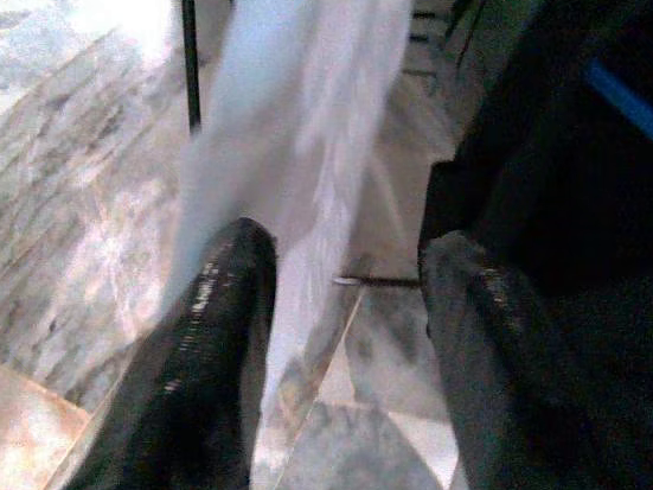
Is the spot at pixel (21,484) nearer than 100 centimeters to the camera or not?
yes

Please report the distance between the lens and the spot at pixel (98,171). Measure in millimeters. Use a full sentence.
The camera sees the spot at pixel (98,171) at a depth of 1017 millimeters.

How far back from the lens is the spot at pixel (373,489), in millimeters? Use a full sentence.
The distance between the lens and the spot at pixel (373,489) is 754 millimeters.

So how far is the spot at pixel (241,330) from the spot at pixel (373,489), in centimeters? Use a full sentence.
The 3D distance between the spot at pixel (241,330) and the spot at pixel (373,489) comes to 78.4 centimeters.

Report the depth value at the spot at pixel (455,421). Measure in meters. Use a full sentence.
The spot at pixel (455,421) sits 0.083 meters from the camera.

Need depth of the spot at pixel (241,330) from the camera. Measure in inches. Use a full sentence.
The range from the camera to the spot at pixel (241,330) is 2.6 inches.

